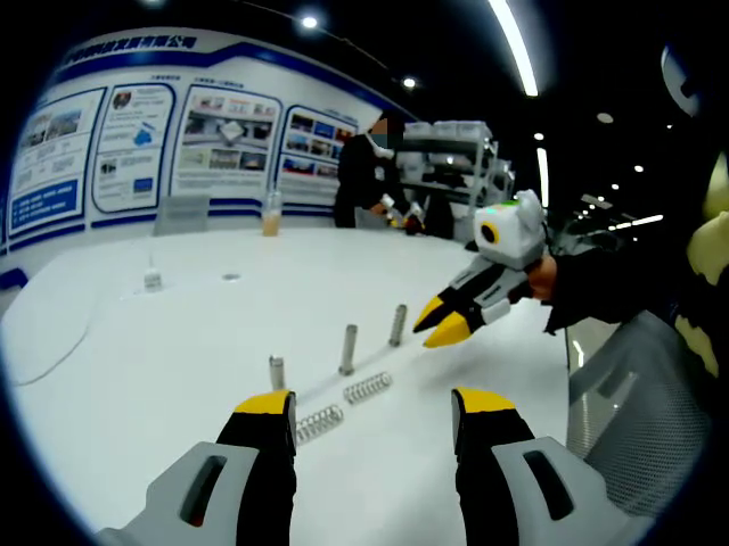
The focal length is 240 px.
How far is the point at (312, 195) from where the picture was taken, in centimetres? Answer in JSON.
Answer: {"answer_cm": 248.3}
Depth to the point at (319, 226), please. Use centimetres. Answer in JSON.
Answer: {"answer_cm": 271.7}
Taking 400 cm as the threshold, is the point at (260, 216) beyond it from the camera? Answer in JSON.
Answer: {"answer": false}
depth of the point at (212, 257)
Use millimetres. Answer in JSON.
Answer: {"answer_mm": 533}
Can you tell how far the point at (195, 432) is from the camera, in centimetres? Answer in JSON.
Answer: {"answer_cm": 12.7}
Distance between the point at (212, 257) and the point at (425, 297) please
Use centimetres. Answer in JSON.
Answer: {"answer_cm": 53.9}
